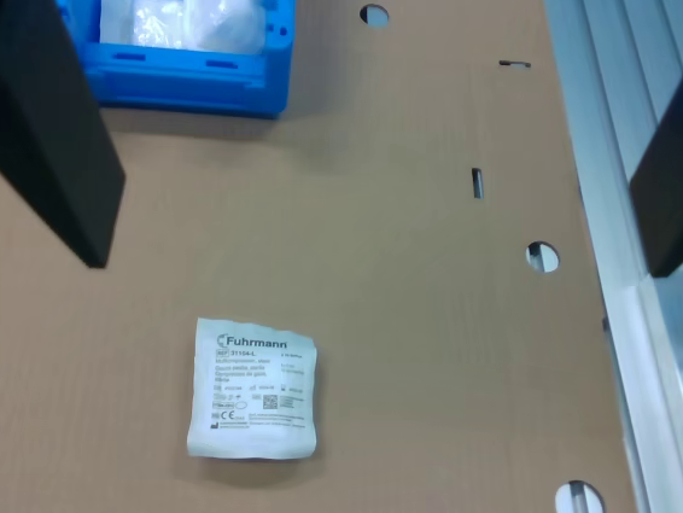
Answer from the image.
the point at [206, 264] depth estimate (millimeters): 494
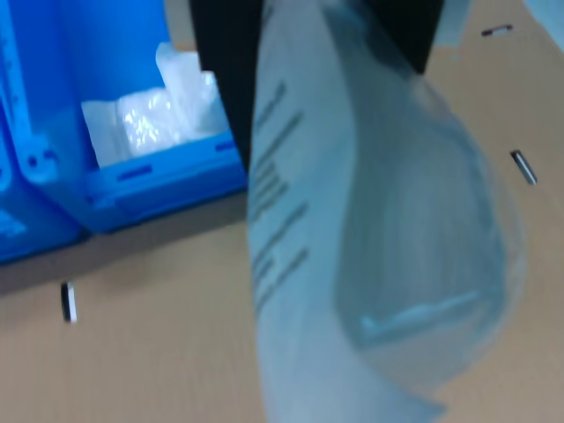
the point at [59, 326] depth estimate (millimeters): 341
